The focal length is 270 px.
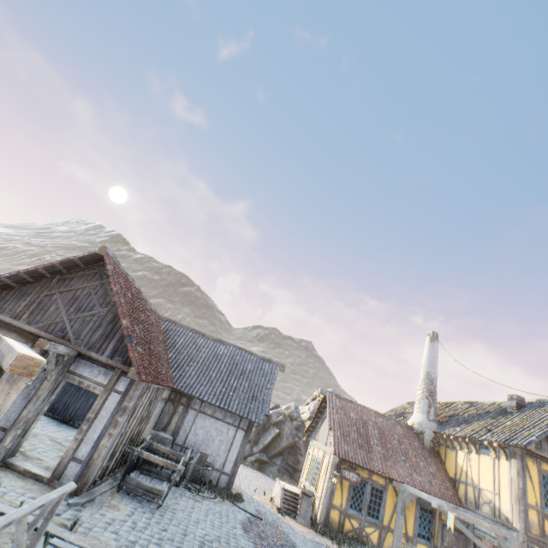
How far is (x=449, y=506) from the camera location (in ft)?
33.6

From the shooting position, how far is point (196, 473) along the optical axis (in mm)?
10984

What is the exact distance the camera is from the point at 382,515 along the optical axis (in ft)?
40.8

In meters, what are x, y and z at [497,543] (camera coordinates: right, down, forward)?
(8.90, 10.75, 10.94)

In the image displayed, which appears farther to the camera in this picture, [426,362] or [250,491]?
[426,362]

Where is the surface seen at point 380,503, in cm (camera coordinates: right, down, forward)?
(492, 1057, 1265)

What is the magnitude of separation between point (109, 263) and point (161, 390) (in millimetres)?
5363

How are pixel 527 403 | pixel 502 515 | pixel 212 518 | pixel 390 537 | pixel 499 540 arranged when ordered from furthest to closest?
pixel 527 403
pixel 390 537
pixel 502 515
pixel 499 540
pixel 212 518

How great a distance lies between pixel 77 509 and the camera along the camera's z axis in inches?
251

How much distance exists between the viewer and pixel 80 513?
20.7 ft

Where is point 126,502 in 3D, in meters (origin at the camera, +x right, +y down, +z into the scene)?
(-4.11, 6.35, 7.62)

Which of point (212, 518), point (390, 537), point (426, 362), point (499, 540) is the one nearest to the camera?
point (212, 518)

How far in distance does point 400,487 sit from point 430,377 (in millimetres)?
6985

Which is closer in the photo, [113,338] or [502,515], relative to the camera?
[113,338]

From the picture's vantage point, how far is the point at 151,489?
26.9ft

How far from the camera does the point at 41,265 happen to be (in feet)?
26.9

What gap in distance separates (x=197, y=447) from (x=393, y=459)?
9763 mm

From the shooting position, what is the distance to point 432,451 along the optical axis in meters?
15.2

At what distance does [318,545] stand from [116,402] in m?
9.16

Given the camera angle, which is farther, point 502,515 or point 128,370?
point 502,515

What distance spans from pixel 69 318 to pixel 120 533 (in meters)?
5.66

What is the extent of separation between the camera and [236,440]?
12.5m

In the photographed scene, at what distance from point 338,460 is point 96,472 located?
30.4ft
